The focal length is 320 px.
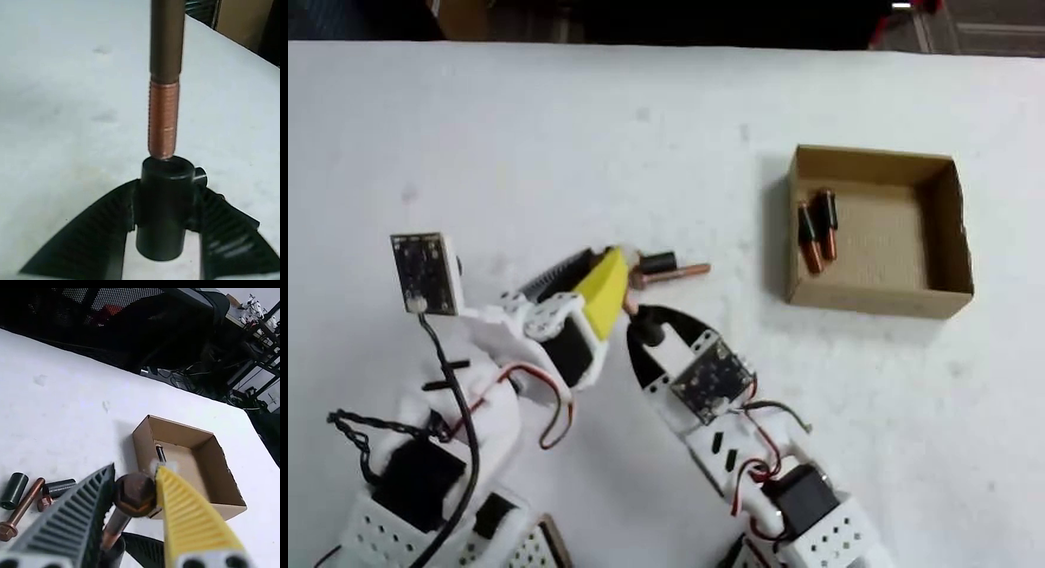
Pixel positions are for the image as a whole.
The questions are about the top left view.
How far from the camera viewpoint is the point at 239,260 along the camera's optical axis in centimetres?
8.6

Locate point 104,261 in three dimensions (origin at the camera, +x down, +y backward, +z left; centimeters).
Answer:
(3.2, -8.8, 0.9)

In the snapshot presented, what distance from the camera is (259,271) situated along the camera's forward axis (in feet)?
0.266

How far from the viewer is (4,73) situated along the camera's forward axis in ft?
1.036

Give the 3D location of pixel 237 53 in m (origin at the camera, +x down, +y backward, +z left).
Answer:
(-0.123, -0.446, -0.137)

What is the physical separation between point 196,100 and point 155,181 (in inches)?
9.64

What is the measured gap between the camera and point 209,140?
30.0cm

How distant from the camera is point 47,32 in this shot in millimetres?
386

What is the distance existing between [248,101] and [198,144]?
0.356ft

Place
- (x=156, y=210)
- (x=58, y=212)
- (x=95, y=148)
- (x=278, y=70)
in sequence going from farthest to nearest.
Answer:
(x=278, y=70) → (x=95, y=148) → (x=58, y=212) → (x=156, y=210)

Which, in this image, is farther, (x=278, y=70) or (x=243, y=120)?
(x=278, y=70)

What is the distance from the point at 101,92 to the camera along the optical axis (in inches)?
12.68

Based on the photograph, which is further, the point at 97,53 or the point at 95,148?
the point at 97,53

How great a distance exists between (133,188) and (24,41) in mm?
292

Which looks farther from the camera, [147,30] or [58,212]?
[147,30]

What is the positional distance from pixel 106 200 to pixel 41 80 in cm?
23.0

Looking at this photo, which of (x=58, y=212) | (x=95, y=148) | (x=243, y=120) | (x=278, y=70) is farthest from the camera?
(x=278, y=70)

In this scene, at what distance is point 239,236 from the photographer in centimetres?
9.5

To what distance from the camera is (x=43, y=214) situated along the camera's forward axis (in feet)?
0.715

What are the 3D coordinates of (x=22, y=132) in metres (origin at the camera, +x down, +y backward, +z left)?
(-0.006, -0.266, 0.090)

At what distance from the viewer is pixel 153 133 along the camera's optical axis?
0.349ft

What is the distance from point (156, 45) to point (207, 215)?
56 mm

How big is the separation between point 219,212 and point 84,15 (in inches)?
15.51
